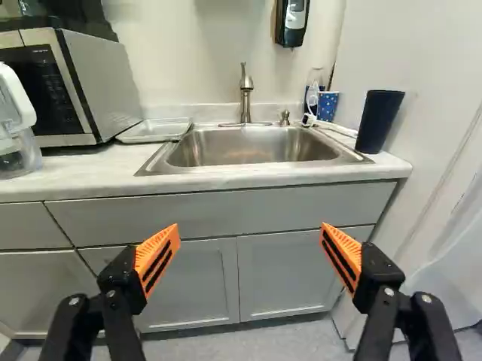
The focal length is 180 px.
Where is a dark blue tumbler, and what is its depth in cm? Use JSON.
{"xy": [378, 122], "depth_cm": 49.1}
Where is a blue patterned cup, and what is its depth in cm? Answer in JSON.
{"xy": [327, 106], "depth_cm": 79.6}
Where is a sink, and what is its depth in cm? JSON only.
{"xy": [251, 147], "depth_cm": 87.2}
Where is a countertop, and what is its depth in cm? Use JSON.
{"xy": [74, 169], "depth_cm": 46.7}
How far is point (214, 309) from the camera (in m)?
0.776
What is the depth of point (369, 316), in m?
0.092
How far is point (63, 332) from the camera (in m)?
0.084
